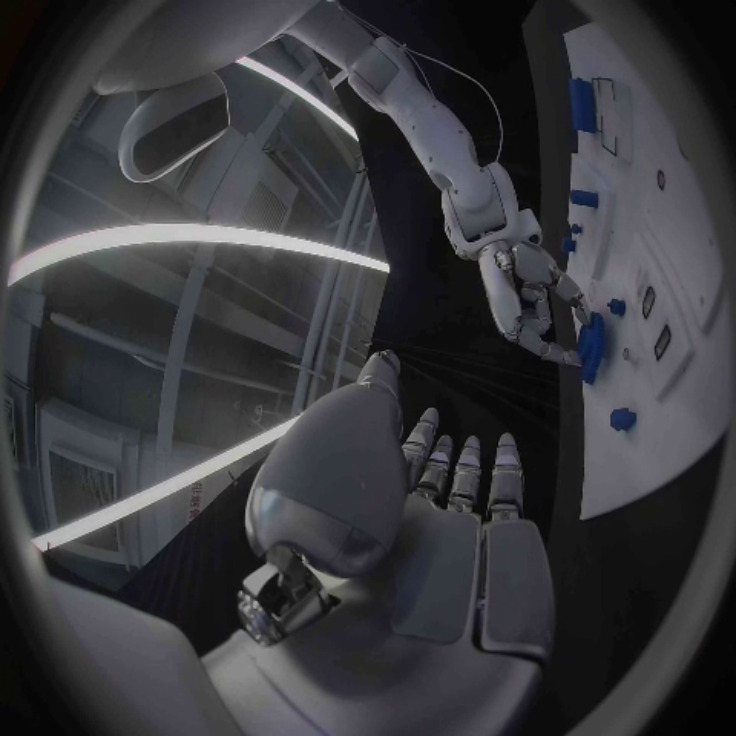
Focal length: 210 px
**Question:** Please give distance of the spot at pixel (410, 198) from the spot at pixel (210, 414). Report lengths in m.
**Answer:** Roughly 2.52 metres

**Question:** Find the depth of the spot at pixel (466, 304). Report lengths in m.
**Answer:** Roughly 1.21 metres

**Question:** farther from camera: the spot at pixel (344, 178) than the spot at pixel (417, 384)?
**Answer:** Yes

